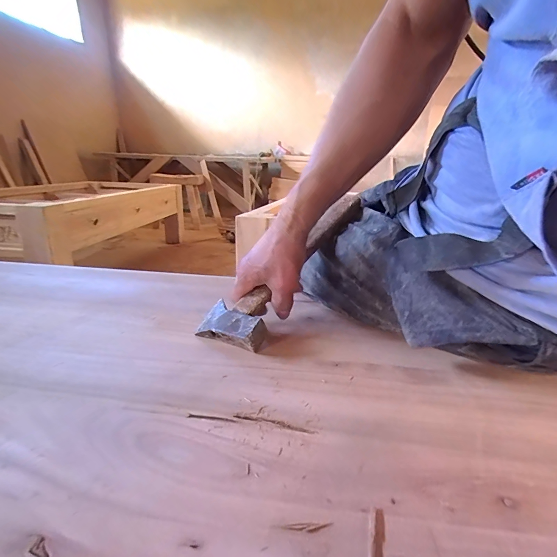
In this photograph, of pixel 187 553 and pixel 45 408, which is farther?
pixel 45 408

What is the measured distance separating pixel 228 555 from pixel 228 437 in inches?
3.44

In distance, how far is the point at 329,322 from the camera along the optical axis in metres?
0.477

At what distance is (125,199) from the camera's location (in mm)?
1707

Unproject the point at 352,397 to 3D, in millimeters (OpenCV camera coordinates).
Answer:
(71, 114, 326)

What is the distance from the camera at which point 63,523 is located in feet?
0.678

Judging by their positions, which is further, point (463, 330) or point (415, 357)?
point (415, 357)

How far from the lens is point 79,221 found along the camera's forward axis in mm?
1418

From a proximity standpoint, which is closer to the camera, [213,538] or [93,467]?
[213,538]

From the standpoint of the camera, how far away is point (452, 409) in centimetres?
31.0

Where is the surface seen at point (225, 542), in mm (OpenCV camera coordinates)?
(-31, 155, 199)

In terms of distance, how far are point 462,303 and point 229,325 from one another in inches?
9.72

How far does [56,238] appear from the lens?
1.336 meters

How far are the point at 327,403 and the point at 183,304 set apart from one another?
28.8cm

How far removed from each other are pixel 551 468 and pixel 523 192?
0.212 metres

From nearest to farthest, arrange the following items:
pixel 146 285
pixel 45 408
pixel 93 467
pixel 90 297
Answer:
pixel 93 467, pixel 45 408, pixel 90 297, pixel 146 285

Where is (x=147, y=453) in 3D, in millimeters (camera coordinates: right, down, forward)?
(-99, 132, 257)

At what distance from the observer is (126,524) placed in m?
0.208

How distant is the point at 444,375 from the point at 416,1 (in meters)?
0.353

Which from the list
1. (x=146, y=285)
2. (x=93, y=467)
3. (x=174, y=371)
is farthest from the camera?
(x=146, y=285)

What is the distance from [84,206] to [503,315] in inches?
60.53

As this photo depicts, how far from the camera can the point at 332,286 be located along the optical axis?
1.583 feet

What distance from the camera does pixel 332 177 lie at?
37.3cm
